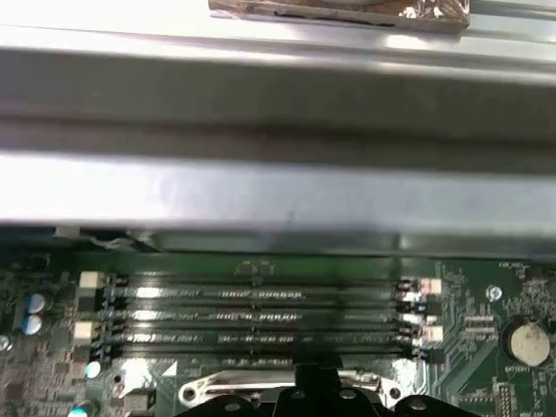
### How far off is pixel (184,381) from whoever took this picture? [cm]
18.0 centimetres.

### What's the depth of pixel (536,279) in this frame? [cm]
19.8 centimetres.

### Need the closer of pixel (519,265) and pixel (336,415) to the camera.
Pixel (336,415).

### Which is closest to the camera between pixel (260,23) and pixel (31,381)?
Pixel (31,381).

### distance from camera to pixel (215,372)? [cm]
18.1 centimetres.

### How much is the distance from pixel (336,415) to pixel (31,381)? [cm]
14.8 centimetres.

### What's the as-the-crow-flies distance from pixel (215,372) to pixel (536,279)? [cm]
16.8 centimetres.

